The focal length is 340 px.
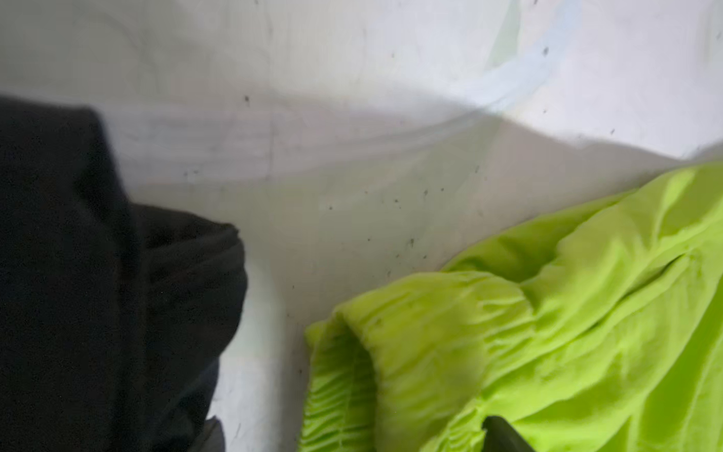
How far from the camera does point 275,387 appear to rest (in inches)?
4.53

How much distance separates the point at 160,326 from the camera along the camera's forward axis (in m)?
0.07

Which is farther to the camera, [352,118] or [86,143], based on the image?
[352,118]

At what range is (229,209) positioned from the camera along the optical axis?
98mm

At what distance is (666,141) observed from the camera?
0.23 m

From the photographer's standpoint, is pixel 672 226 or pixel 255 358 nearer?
pixel 255 358

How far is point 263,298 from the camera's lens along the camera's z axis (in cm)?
10.8

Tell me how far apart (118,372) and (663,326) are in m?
0.24

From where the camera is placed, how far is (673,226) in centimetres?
19.0

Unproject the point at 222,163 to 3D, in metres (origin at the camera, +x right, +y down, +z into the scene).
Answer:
(-0.038, -0.016, 0.095)

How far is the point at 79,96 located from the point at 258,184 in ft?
0.14

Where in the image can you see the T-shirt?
(8,294)

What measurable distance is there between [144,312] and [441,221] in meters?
0.11

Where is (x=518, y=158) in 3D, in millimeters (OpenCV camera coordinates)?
(70, -28, 158)

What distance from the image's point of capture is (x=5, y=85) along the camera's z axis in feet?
0.23

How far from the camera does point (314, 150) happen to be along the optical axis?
10.8 cm

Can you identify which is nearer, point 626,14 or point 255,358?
point 255,358

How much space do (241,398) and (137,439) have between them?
45 millimetres

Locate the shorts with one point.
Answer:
(569, 320)
